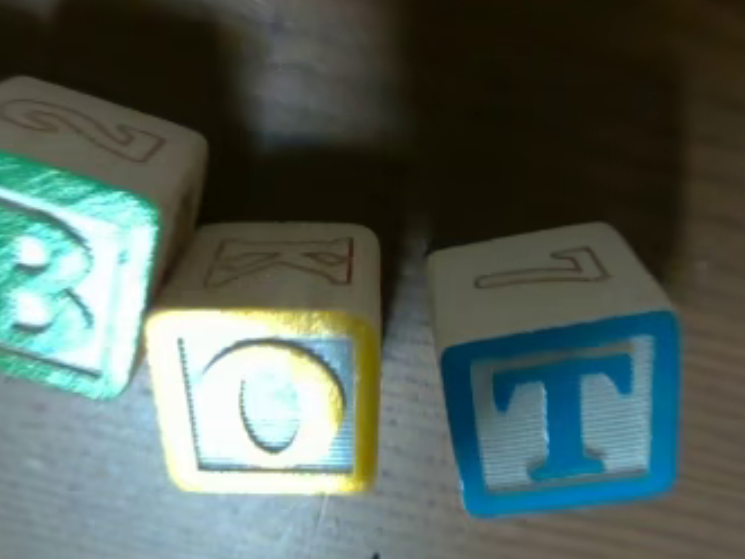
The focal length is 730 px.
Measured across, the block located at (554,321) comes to 3.0 cm.
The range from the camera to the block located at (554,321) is 9.3 cm.
